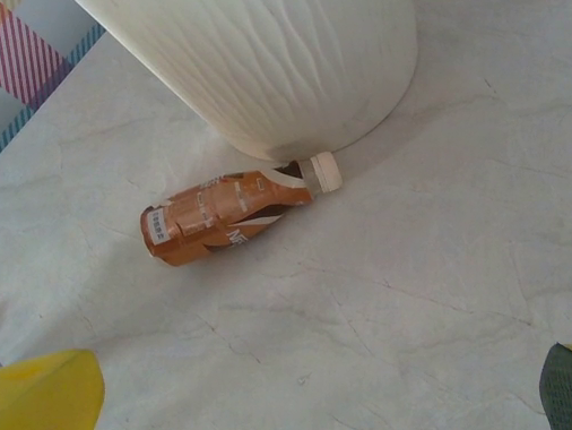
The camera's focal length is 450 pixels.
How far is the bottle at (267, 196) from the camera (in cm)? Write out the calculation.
Physical size ~ 16.2 cm
Opposite edges: (144, 241), (338, 171)
Apparent size = sqrt((338 - 144)**2 + (241 - 171)**2) = 206 px
Distance = focal length * physical size / apparent size = 450 * 16.2 / 206 = 35.4 cm
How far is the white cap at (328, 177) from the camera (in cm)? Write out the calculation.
Physical size ~ 3.1 cm
Opposite edges: (320, 154), (334, 190)
Apparent size = sqrt((334 - 320)**2 + (190 - 154)**2) = 39 px
Distance = focal length * physical size / apparent size = 450 * 3.1 / 39 = 35.8 cm
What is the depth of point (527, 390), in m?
0.273
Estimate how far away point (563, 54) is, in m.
0.364
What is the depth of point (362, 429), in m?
0.294
